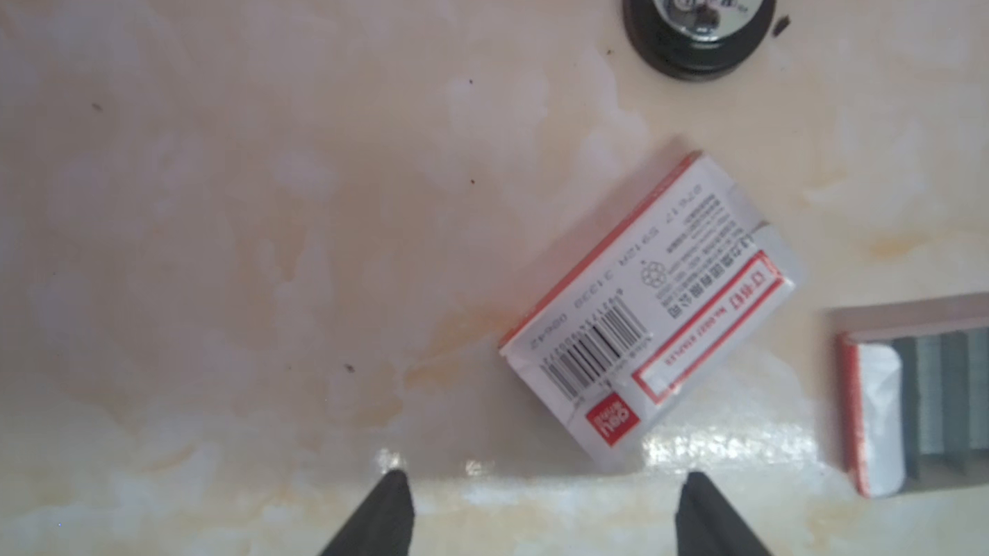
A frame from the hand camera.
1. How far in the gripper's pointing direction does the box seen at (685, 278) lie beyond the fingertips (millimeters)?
35 millimeters
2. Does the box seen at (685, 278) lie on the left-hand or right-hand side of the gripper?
right
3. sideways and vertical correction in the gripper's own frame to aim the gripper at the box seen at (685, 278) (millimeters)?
right by 36 millimeters and up by 28 millimeters
